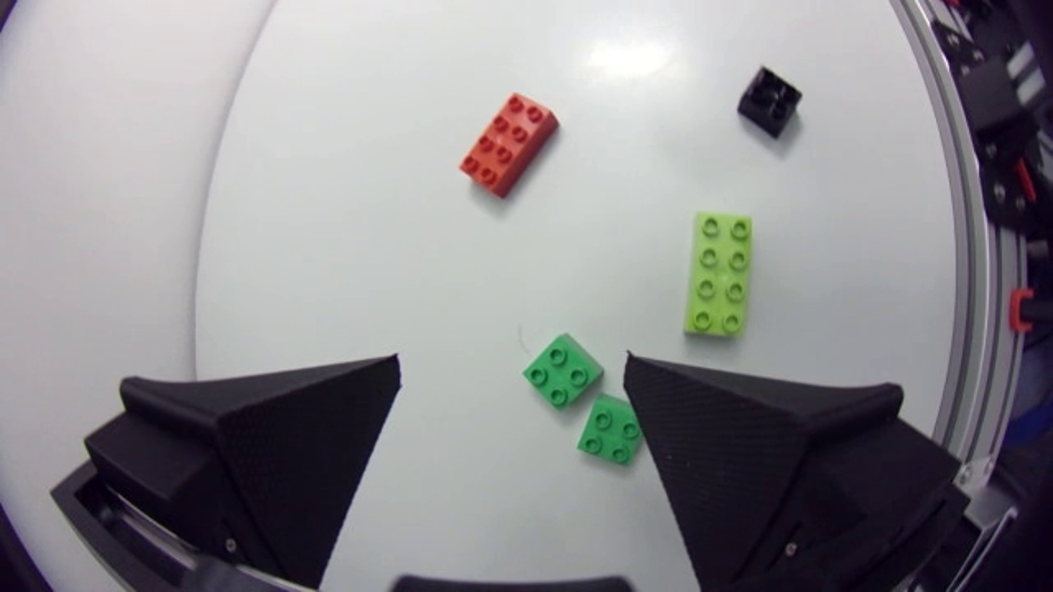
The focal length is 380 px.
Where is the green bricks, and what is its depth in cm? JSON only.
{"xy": [563, 365], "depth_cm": 19.7}
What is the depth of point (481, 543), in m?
0.225
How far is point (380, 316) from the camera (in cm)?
27.4
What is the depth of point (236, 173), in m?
0.413
